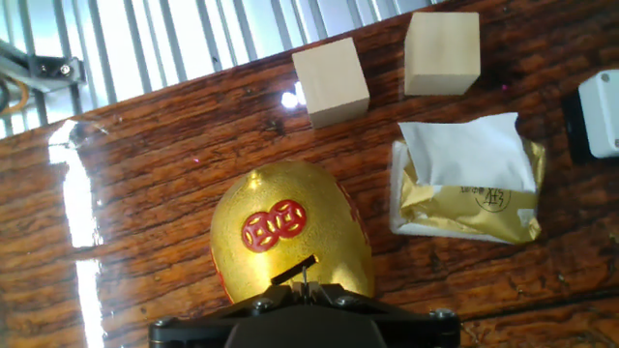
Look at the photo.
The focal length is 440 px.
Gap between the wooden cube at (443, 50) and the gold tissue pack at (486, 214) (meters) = 0.05
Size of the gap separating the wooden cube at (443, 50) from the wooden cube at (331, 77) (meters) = 0.05
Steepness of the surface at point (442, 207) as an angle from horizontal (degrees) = 5
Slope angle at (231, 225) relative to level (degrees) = 41
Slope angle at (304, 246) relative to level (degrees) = 9
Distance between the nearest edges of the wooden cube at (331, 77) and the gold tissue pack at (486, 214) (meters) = 0.04
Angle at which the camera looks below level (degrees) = 81
